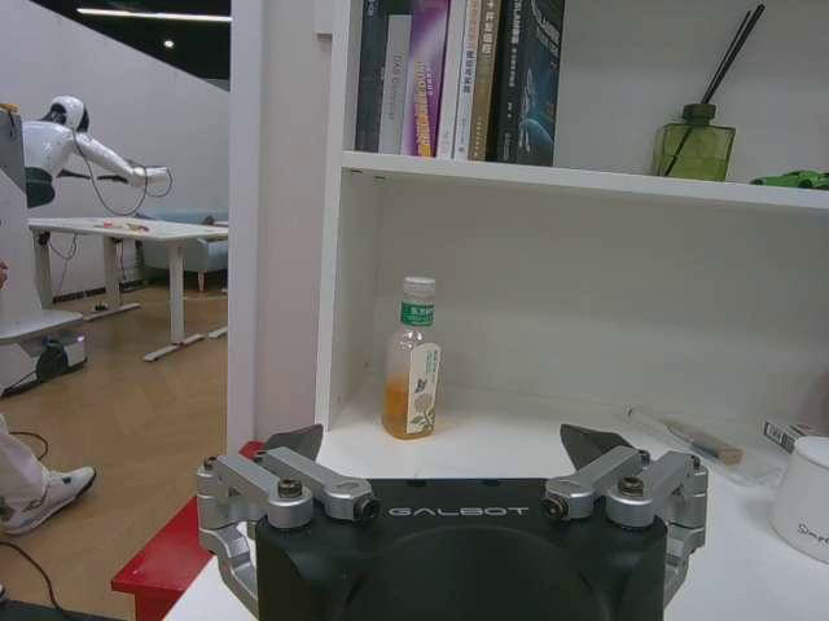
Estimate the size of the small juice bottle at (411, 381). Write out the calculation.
Actual span ≈ 20.9 cm
Endpoints: (408, 439), (418, 276)
Span in pixels = √((418 - 408)² + (439 - 276)²) = 163 px
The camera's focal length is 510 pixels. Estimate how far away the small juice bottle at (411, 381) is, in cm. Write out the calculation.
Depth = focal length × actual span / span in pixels = 510 × 20.9 / 163 = 65.4 cm
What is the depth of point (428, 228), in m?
0.818
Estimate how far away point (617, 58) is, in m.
0.728
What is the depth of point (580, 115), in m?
0.751
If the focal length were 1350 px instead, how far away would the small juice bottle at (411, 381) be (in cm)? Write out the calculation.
Depth = focal length × actual span / span in pixels = 1350 × 20.9 / 163 = 173.1 cm
